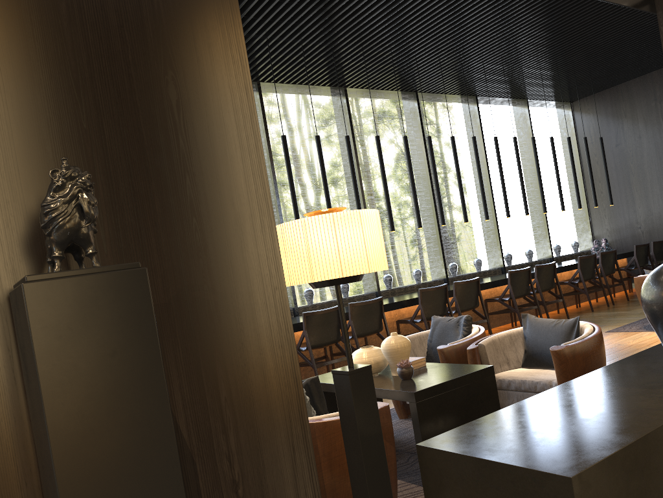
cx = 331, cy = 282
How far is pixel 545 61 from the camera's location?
9.14m

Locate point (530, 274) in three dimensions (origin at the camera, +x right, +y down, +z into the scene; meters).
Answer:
(2.69, -0.11, 7.74)

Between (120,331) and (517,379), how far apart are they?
274 centimetres

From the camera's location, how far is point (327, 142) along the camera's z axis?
8.55m

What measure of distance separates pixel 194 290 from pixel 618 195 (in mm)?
11930

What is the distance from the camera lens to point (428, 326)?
7200 mm

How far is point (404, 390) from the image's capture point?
2.78 metres

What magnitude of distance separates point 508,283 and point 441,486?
604cm

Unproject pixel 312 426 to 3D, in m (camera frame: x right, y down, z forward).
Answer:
(-0.07, 0.55, 2.22)

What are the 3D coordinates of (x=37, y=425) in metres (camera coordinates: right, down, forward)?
(-0.61, 0.30, 1.20)

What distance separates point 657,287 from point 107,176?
1.88 m

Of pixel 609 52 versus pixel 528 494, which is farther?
pixel 609 52

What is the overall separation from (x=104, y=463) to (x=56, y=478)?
0.29 ft

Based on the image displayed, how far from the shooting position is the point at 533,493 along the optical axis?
1544 mm

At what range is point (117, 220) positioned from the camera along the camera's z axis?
4.84ft

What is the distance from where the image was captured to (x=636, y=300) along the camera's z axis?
347 inches

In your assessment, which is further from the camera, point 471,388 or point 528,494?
point 471,388

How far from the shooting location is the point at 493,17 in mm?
7060

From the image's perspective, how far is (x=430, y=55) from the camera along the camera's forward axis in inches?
314

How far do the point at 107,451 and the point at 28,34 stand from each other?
102 centimetres

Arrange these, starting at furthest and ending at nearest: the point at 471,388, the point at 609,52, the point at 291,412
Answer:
the point at 609,52, the point at 471,388, the point at 291,412

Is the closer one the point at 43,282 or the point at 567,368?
the point at 43,282

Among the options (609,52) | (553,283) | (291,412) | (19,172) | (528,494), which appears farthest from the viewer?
(609,52)
